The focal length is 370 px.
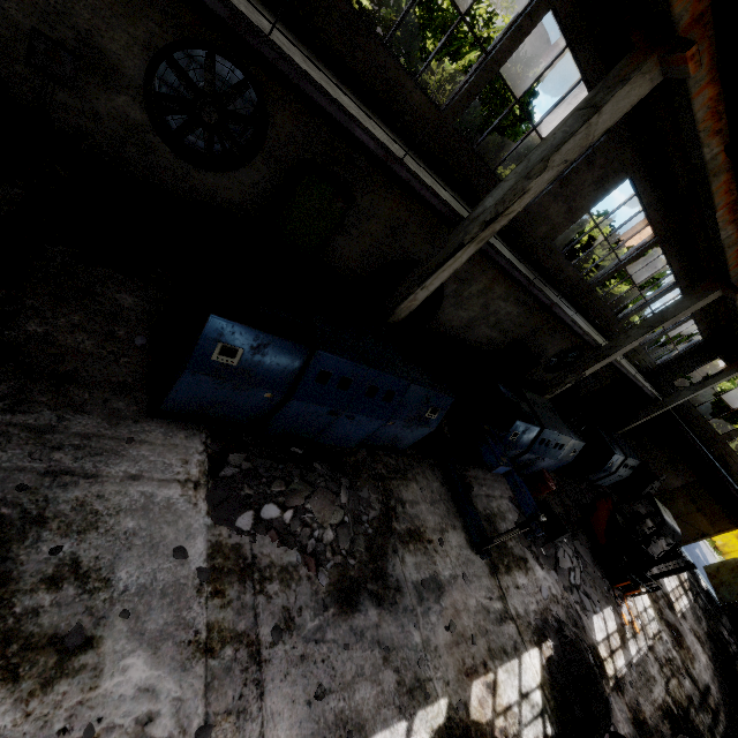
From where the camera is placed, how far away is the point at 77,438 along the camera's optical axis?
14.1ft

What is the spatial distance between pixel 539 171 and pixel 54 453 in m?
8.32

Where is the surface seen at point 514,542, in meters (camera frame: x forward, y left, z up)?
(9.32, -3.68, -4.38)

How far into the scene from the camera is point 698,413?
21.2m

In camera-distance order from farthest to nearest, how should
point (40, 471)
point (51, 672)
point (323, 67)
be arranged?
point (323, 67) → point (40, 471) → point (51, 672)

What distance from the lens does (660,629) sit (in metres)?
12.1

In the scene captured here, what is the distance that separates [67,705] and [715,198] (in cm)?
1324

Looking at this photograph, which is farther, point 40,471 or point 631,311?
point 631,311

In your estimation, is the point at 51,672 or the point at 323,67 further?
the point at 323,67

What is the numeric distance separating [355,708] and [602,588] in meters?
9.98

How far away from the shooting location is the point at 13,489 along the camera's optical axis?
144 inches

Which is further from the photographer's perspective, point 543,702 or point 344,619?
point 543,702

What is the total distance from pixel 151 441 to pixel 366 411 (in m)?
3.22

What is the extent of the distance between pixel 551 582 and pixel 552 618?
1.02 m

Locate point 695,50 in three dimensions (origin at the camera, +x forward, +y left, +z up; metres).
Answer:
(5.24, -4.64, 4.53)

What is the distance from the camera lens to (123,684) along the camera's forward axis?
3383mm

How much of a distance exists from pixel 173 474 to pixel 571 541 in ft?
39.0

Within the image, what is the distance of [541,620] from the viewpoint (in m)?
8.11

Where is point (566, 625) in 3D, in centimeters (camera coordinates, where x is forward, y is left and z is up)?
(838, -449, -583)

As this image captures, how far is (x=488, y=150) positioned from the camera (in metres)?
17.9

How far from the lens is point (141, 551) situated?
405 cm

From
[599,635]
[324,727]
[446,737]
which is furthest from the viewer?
[599,635]

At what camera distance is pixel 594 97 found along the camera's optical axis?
20.0 ft
